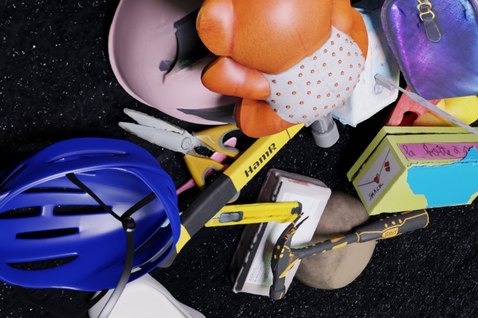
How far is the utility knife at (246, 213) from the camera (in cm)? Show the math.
Edge pixels: (210, 218), (301, 213)
Physical size across the view: about 11.8 cm
Size in pixels = sqrt((301 - 210)^2 + (218 - 213)^2) = 91 px
Focal length: about 610 px
Depth = focal length * physical size / size in pixels = 610 * 11.8 / 91 = 79.1 cm
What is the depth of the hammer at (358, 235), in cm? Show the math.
Edge pixels: (269, 290), (426, 212)
Physical size across the view: about 26.3 cm
Size in pixels = sqrt((426 - 269)^2 + (290 - 212)^2) = 175 px
Depth = focal length * physical size / size in pixels = 610 * 26.3 / 175 = 91.7 cm
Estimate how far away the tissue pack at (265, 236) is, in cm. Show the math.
Edge pixels: (303, 175), (252, 294)
Physical size across the view: about 18.8 cm
Size in pixels = sqrt((303 - 252)^2 + (294 - 175)^2) = 129 px
Depth = focal length * physical size / size in pixels = 610 * 18.8 / 129 = 88.9 cm
